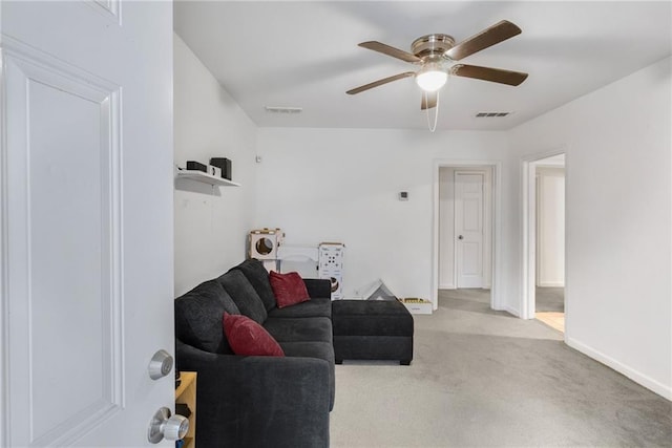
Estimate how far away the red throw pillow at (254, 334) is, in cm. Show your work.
Edge pixels: (224, 312), (284, 356)
Actual size: about 39.5 cm
Apparent size = sqrt((284 - 224)^2 + (356 - 312)^2) = 74 px
Focal length: about 350 px
Depth = focal length * actual size / apparent size = 350 * 39.5 / 74 = 186.8 cm
